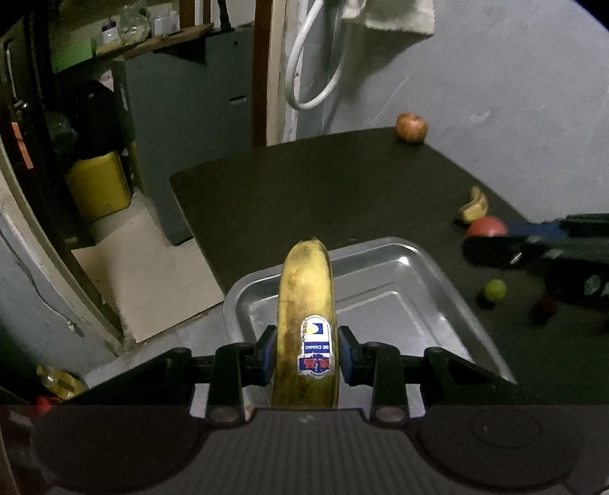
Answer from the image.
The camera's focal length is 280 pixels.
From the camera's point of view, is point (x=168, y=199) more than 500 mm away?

yes

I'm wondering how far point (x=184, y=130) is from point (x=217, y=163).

Roughly 699 mm.

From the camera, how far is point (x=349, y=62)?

Estimated at 562 mm.

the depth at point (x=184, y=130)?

Point (x=184, y=130) sits about 884 mm away.

